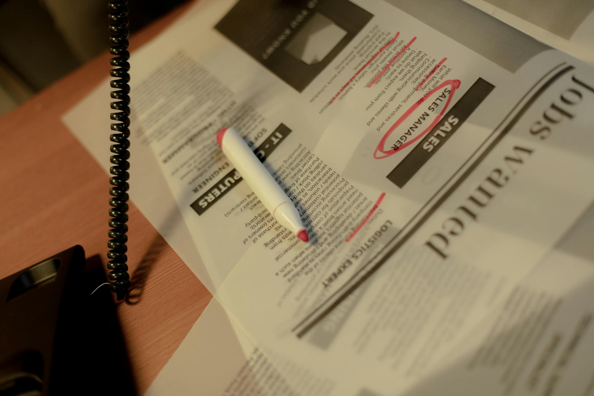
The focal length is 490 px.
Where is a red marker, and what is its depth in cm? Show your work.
Pixel: (260, 181)
Edges: (220, 130), (307, 240)
Apparent size = √((307 − 220)² + (240 − 130)²) = 140 px
Real size ≈ 11.5 cm
Depth = focal length × real size / apparent size = 490 × 11.5 / 140 = 40.2 cm
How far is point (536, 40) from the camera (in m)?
0.393
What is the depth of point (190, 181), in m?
0.433
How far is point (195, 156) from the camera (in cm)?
44.5
